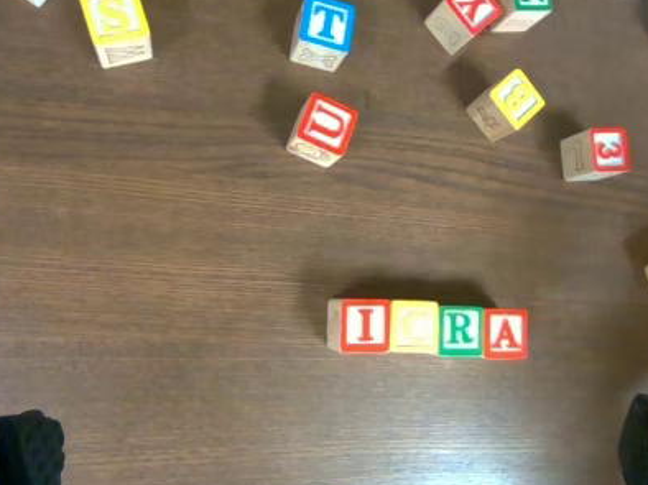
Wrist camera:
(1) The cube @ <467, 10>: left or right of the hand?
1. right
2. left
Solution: 1. right
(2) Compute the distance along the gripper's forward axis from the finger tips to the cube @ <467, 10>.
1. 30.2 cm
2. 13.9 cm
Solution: 1. 30.2 cm
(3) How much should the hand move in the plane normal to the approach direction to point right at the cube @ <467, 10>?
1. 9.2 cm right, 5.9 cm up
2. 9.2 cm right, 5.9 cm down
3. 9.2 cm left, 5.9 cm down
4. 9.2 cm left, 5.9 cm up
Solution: 1. 9.2 cm right, 5.9 cm up
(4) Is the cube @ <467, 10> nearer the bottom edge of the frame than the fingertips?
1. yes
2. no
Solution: 2. no
